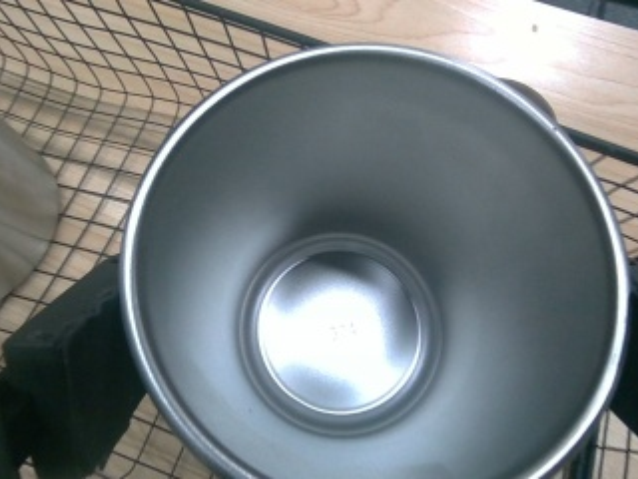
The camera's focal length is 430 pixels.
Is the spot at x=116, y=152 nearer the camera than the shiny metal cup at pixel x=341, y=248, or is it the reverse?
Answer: The shiny metal cup at pixel x=341, y=248
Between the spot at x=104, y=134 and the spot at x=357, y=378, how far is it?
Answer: 7 inches
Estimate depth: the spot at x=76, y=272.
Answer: 7 inches
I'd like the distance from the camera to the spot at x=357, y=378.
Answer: 4 inches
